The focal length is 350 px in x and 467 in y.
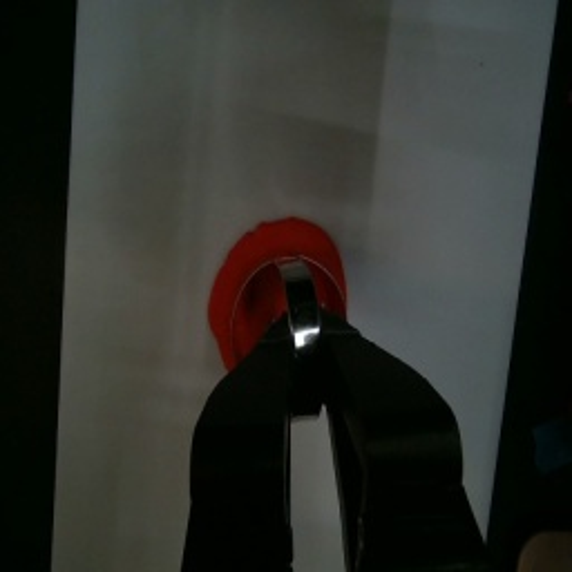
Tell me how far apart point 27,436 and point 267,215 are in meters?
0.19

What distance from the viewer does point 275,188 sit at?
0.22 m

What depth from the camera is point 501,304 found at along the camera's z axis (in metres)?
0.23

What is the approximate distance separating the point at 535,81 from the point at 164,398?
0.29 m

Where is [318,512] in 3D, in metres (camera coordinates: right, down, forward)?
(0.023, 0.114, 0.234)

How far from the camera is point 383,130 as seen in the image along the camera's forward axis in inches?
8.81

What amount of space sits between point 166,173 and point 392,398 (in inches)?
7.45

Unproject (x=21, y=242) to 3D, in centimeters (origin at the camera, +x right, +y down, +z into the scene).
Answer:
(-16.9, -2.1, 22.3)

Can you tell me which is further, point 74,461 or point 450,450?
point 74,461

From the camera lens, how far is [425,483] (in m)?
0.07

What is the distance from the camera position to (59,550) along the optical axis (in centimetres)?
23.2

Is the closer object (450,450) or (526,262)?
(450,450)

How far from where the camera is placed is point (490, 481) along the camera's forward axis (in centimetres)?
23.4

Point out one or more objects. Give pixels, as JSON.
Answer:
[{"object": "dough", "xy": [251, 291]}, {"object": "cutter", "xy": [298, 313]}]

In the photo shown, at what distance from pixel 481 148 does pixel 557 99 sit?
0.05 m

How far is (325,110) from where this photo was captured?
0.22m

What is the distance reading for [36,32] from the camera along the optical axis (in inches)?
8.55
